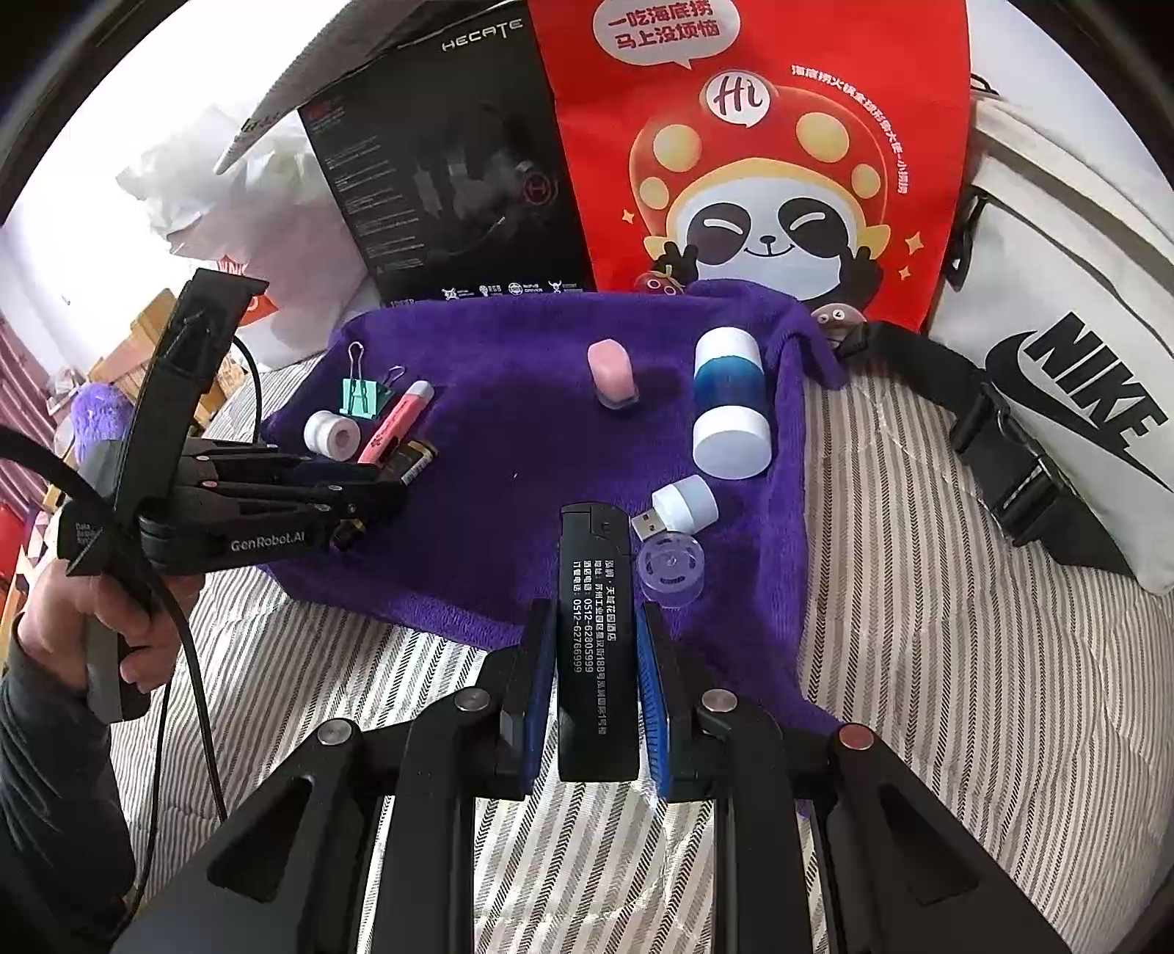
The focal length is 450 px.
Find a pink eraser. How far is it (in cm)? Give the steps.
Pixel: (609, 362)
Edges: (603, 341), (622, 408)
Span in the image = sqrt((622 - 603)^2 + (408 - 341)^2) = 70 px
Actual span: about 3.6 cm
Depth = focal length * actual span / span in the image = 450 * 3.6 / 70 = 23.1 cm
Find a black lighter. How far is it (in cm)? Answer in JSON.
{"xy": [596, 627], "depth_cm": 11.4}
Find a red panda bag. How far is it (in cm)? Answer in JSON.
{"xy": [780, 144], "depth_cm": 16.4}
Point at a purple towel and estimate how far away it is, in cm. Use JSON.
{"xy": [523, 435], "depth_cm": 24.6}
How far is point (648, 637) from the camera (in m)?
0.10
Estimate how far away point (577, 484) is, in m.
0.22
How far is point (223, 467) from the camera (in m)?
0.17
